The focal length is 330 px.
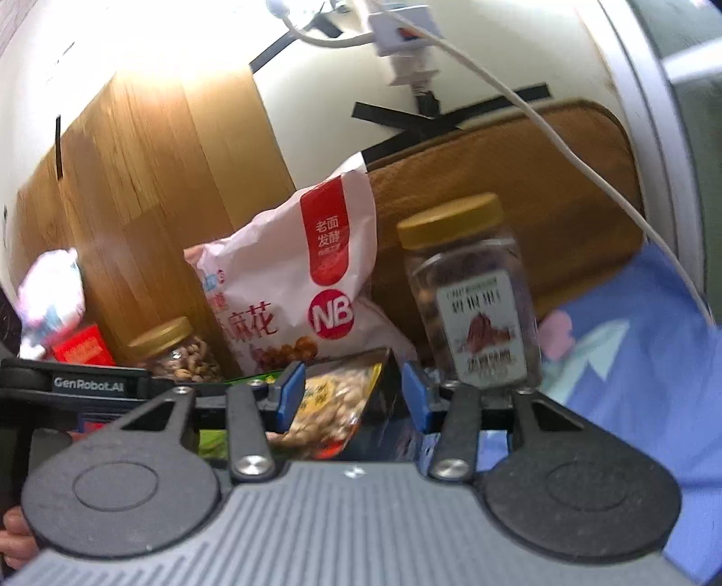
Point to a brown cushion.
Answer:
(540, 180)

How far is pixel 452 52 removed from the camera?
18.5 centimetres

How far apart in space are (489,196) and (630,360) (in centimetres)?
17.4

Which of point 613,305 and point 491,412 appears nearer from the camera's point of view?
point 491,412

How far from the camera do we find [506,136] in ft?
0.926

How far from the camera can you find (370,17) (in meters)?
0.222

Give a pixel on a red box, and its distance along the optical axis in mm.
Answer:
[83, 348], 385 mm

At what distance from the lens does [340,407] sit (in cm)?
19.7

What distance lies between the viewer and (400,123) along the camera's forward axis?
0.313 meters

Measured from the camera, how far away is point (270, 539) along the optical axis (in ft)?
0.124

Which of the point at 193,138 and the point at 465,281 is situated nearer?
the point at 465,281

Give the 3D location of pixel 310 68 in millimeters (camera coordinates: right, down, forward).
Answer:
(-47, -245, 313)

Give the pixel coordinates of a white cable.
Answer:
[568, 154]

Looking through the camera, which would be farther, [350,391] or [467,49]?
[467,49]

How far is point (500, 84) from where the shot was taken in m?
0.180

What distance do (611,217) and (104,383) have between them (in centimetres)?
44.7

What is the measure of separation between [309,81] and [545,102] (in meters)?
0.261

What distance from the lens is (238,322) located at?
12.90 inches

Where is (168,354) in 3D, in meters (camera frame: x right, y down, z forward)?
(-0.218, 0.079, 0.350)

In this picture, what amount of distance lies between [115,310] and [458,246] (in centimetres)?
51.3
